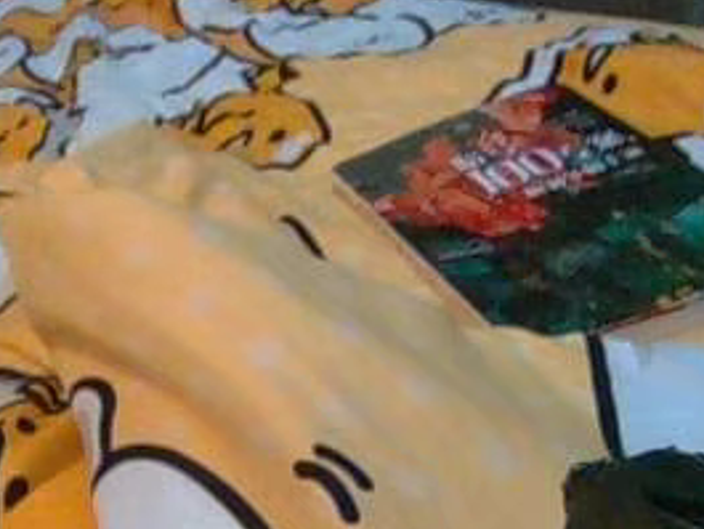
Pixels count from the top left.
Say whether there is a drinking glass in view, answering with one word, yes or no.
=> No
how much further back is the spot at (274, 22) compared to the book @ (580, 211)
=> 33.3 centimeters
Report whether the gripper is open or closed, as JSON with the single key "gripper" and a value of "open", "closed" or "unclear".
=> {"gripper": "unclear"}
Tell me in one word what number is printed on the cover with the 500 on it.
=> 100
